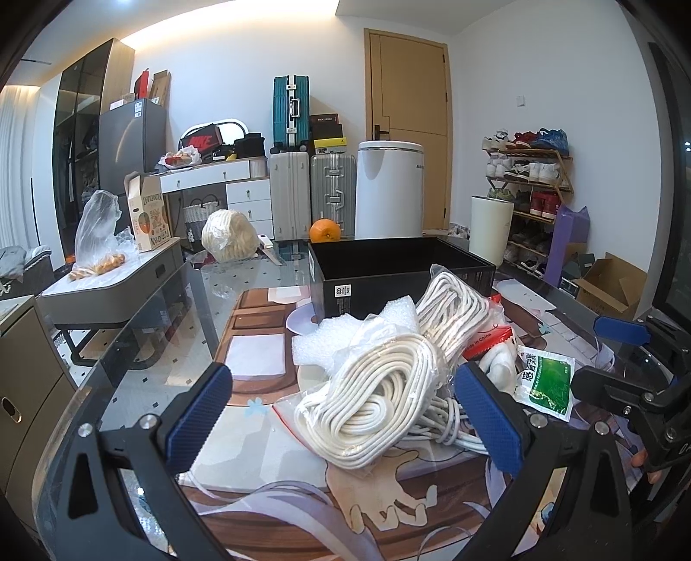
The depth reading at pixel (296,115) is 1.65 metres.
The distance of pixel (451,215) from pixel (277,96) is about 2.08 metres.
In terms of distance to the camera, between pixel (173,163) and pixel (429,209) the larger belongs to pixel (429,209).
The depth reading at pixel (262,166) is 1.81 metres.
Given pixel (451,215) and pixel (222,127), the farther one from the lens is pixel (451,215).
